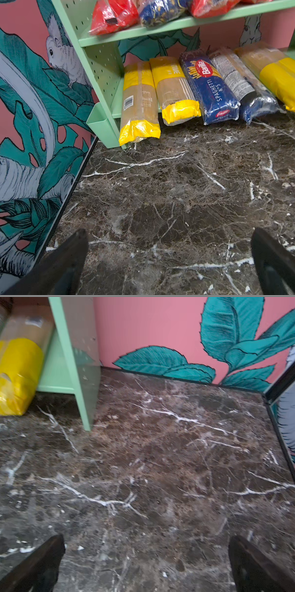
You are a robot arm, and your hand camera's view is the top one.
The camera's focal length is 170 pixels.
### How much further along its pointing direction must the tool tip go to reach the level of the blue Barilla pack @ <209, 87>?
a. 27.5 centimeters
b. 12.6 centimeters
a.

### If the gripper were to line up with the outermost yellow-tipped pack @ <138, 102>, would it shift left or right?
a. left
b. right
a.

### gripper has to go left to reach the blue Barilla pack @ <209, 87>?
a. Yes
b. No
b.

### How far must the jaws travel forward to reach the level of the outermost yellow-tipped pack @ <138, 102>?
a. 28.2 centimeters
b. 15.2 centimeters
a.

